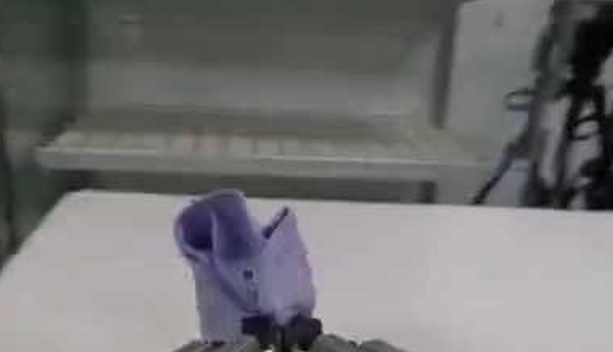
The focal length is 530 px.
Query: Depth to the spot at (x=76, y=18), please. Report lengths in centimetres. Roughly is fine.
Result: 122 cm.
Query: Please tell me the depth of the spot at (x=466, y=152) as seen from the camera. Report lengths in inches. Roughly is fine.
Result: 47 in.
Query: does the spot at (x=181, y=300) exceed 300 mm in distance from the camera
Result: Yes.
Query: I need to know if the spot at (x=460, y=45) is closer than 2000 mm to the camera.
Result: Yes.
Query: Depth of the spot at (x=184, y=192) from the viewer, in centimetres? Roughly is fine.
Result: 137 cm.
